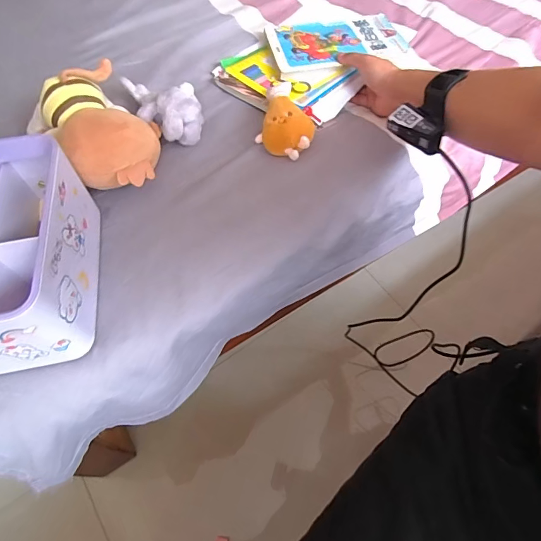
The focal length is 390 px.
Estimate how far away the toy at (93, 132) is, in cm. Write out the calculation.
Endpoints: (58, 74), (140, 187)
Physical size ≈ 17.9 cm
Size in the image = √((140 − 58)² + (187 − 74)²) = 140 px
Depth = focal length × physical size / size in the image = 390 × 17.9 / 140 = 49.9 cm
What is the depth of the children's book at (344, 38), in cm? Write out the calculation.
Endpoints: (272, 53), (403, 37)
Physical size ≈ 22.0 cm
Size in the image = √((403 − 272)² + (53 − 37)²) = 132 px
Depth = focal length × physical size / size in the image = 390 × 22.0 / 132 = 65.0 cm
